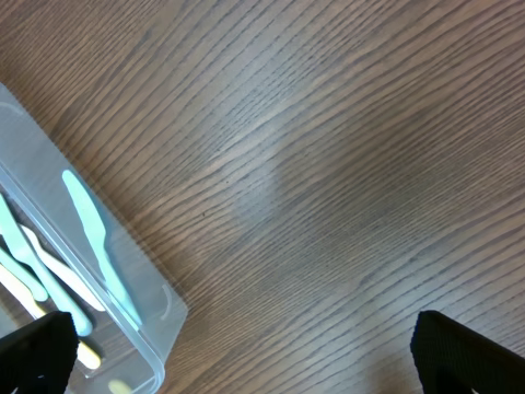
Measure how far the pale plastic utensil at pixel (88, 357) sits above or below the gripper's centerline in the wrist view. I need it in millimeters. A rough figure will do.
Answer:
Down: 243 millimetres.
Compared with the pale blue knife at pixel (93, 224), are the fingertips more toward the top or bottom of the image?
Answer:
Bottom.
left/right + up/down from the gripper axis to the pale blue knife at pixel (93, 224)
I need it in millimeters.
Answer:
Left: 142 millimetres; down: 96 millimetres.
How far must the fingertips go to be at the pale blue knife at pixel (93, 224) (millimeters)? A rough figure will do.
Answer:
284 millimetres.
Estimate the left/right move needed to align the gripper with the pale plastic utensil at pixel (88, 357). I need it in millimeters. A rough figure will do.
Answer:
Left: 164 millimetres.
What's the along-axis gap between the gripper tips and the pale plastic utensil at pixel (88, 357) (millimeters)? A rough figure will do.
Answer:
199 millimetres.
